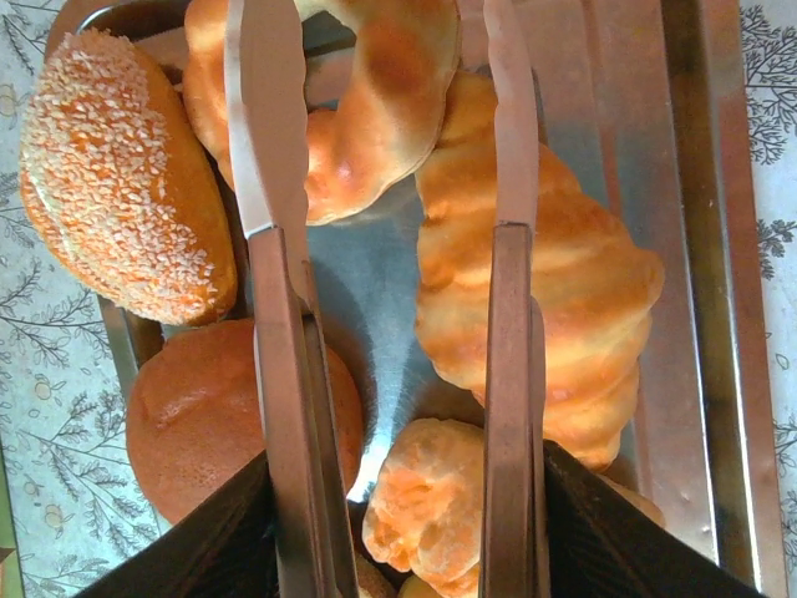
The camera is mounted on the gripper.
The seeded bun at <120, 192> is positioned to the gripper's left.
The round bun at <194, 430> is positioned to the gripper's left.
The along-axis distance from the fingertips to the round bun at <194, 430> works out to 5.8 centimetres.
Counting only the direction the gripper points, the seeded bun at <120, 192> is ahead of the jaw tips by 8.4 centimetres.
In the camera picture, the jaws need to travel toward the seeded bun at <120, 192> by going up.
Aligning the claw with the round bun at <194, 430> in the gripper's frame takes 7.4 centimetres left and 4.3 centimetres down.
